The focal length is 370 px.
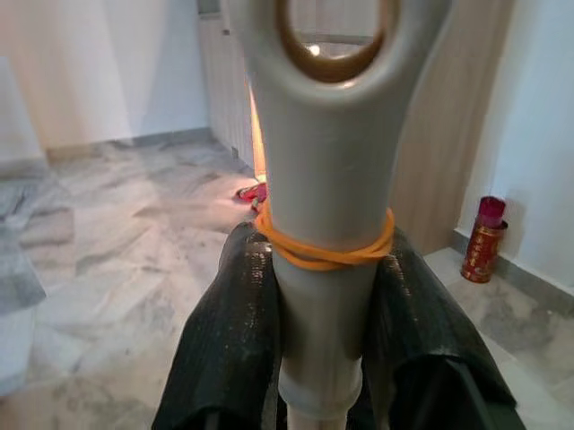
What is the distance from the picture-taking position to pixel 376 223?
0.063 meters

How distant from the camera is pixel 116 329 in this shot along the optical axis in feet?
3.588

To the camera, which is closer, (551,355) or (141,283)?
(551,355)

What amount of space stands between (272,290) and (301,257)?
11 mm

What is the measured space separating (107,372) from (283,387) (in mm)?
1074

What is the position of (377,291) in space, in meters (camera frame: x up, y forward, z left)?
(-0.016, 0.074, -0.018)

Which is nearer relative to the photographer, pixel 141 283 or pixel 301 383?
pixel 301 383

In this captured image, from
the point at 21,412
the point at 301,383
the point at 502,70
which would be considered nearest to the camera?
the point at 301,383

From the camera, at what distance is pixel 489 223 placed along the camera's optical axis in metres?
1.175

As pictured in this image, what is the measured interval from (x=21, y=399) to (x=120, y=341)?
245 mm

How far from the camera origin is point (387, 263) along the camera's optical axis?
0.245 feet

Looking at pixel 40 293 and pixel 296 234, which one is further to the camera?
pixel 40 293

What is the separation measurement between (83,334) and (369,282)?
123.2cm

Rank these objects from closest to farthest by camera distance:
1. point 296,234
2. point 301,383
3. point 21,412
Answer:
point 296,234 < point 301,383 < point 21,412

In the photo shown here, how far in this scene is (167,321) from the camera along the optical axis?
112.2cm

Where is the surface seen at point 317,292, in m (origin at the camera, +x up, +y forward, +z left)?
(-0.014, 0.066, -0.005)

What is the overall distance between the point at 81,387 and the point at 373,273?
1114 millimetres

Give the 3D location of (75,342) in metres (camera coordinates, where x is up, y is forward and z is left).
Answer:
(-0.369, 1.050, 0.617)

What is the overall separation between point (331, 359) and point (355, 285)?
2.3 cm

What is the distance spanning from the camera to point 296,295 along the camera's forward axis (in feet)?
0.223

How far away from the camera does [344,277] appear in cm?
6.4

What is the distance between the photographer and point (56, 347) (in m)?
1.037

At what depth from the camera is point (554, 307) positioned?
3.801 feet
